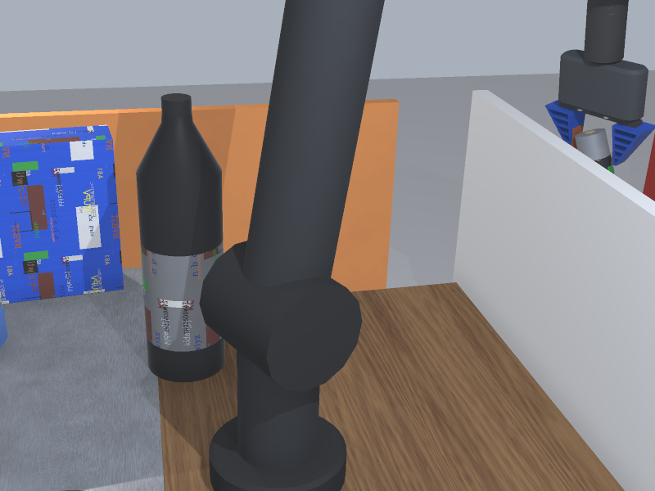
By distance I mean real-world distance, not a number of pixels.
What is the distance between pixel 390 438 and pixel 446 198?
3026 millimetres

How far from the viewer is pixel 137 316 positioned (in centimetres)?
110.7

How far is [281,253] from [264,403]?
14.3 cm

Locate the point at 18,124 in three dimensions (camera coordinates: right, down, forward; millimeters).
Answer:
(-463, -181, 1328)

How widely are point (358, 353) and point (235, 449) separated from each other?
0.857ft

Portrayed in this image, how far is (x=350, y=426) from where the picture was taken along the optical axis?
36.13 inches

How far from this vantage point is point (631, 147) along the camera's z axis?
0.93 m

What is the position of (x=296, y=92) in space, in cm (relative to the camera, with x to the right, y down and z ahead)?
(-2.3, -11.7, 67.6)

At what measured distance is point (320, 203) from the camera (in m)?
0.70

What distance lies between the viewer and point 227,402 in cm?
95.0

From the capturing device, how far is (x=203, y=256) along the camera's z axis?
0.92 metres

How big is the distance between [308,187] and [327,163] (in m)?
0.02

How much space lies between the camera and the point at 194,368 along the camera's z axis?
0.97 m

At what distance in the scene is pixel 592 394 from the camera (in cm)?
88.7

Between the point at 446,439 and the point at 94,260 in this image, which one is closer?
the point at 446,439

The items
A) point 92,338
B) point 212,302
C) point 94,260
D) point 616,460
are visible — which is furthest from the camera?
point 94,260

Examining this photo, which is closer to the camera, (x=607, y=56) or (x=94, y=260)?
(x=607, y=56)

